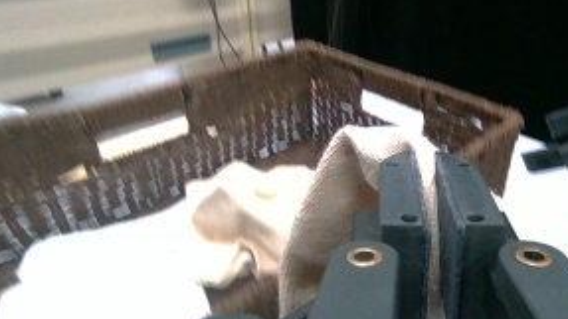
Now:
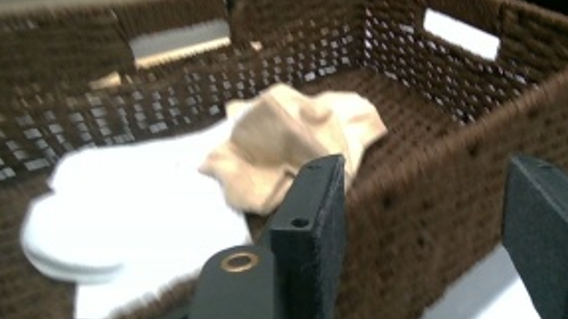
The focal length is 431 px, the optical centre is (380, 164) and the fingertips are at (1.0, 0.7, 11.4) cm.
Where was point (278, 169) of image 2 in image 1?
[233, 244]
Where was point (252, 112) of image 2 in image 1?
[209, 196]
